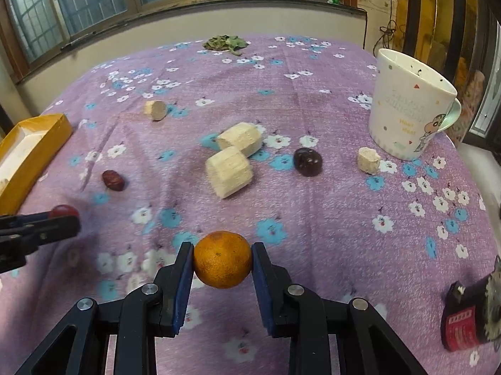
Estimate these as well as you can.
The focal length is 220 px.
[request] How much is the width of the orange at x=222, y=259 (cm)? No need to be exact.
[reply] approx. 3 centimetres
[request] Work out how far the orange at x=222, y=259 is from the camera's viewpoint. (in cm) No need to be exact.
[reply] approx. 10 centimetres
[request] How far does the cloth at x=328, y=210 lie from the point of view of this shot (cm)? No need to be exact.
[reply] approx. 16 centimetres
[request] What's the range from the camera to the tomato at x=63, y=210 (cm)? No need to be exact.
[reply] approx. 15 centimetres
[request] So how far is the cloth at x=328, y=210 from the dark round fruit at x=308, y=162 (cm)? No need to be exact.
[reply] approx. 4 centimetres
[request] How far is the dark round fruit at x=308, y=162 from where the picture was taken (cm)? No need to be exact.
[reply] approx. 18 centimetres
